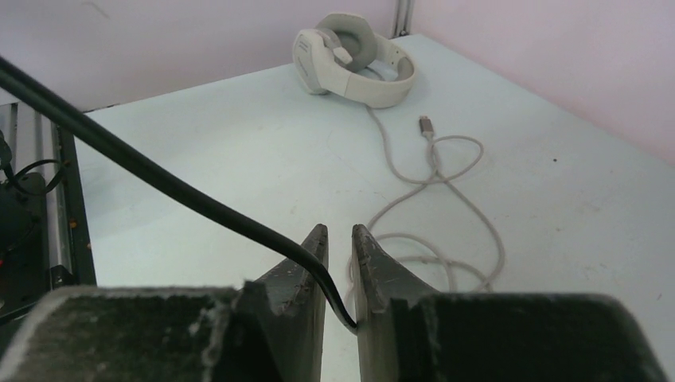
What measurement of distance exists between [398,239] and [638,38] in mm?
445

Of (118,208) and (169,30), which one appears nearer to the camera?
(118,208)

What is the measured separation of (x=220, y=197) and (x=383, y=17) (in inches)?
24.52

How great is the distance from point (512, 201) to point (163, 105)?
533 mm

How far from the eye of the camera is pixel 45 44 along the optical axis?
1.678 ft

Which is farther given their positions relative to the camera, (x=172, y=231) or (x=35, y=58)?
(x=35, y=58)

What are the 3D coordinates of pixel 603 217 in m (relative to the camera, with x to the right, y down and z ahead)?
(0.317, 0.032, 0.408)

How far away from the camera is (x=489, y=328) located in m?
0.03

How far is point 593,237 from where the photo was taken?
38.7 cm

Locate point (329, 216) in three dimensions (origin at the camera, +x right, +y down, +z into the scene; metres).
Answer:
(-0.012, 0.029, 0.395)

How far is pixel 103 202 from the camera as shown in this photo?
0.40 m

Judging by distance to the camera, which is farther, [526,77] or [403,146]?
[526,77]

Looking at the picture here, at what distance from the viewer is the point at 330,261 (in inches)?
13.93

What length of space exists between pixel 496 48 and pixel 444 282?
514mm

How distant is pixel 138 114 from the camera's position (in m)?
0.53

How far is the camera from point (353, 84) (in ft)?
1.66

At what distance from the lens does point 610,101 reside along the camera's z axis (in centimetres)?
51.9
